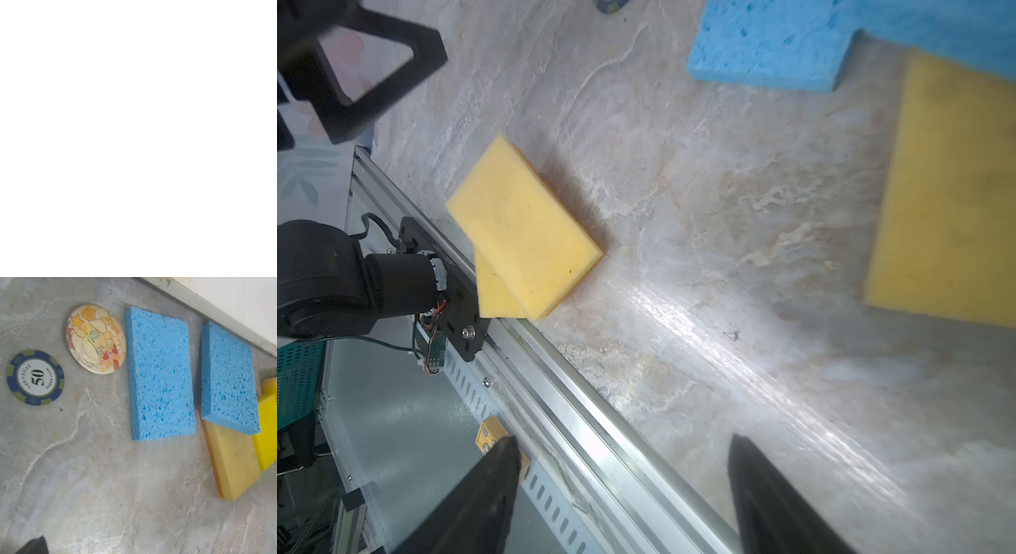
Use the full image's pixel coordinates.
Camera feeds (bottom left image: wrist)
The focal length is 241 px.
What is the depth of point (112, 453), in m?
0.220
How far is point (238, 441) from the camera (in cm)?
30.1
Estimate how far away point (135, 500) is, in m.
0.231
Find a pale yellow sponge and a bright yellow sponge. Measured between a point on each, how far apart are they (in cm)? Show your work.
Pale yellow sponge: pixel (233, 464), depth ~ 29.3 cm
Bright yellow sponge: pixel (269, 433), depth ~ 34.1 cm
Gap across the image ~ 7.2 cm
Depth gap = 34.1 - 29.3 = 4.8 cm
Straight-line distance = sqrt(gap across the image**2 + depth gap**2) = sqrt(7.2**2 + 4.8**2) = 8.7 cm
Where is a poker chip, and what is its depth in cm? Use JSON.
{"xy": [35, 377], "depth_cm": 18.4}
